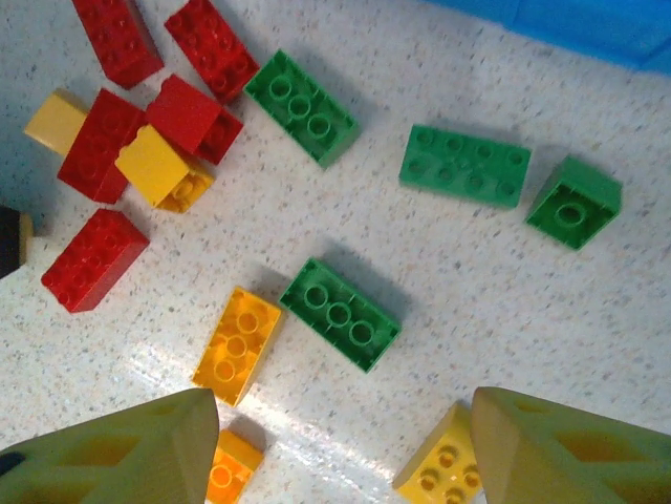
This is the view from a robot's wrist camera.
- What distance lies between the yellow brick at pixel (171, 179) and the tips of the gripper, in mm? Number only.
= 186
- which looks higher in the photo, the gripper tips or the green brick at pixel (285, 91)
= the green brick at pixel (285, 91)
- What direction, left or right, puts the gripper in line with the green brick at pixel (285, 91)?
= left
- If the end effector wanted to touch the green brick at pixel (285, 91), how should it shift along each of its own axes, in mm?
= 32 to the left, 53 up, 185 forward
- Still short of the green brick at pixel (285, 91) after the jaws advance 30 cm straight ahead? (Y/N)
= N
